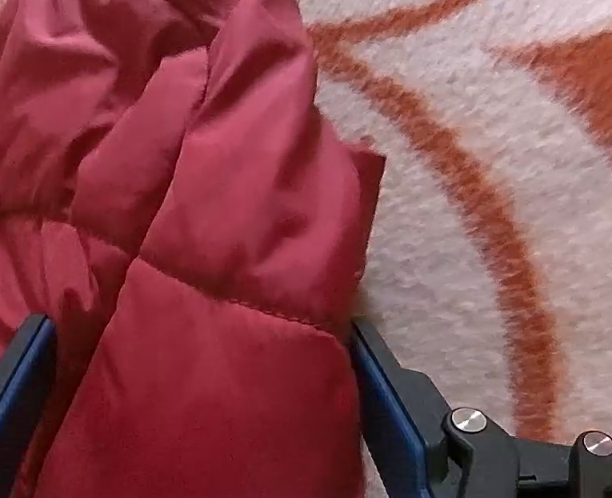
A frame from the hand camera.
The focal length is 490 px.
Relative to the camera, the jacket at (x=182, y=204) sits at a depth of 10.5 centimeters.
The image puts point (x=3, y=471) at a depth of 7.0 centimeters.
The depth of point (x=213, y=85) is 11.8 centimeters.
Of point (x=78, y=318) and point (x=395, y=339), the one farther from the camera is point (x=395, y=339).
The estimated distance from the jacket at (x=182, y=204) to point (x=576, y=248) is 13.0 centimeters.
Between point (x=78, y=318) and point (x=420, y=180), the distance is 12.9 centimeters.
